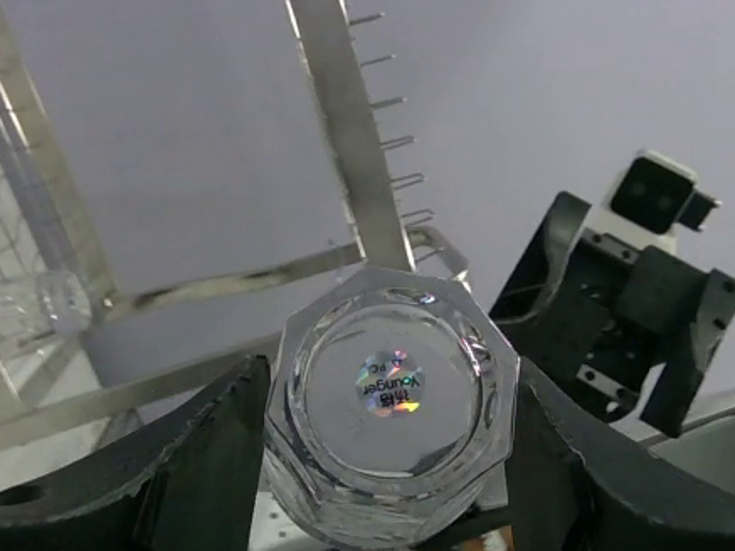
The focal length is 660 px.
the small shiny sticker depth = 12.4 centimetres
grip width for the small shiny sticker = 1.2 centimetres
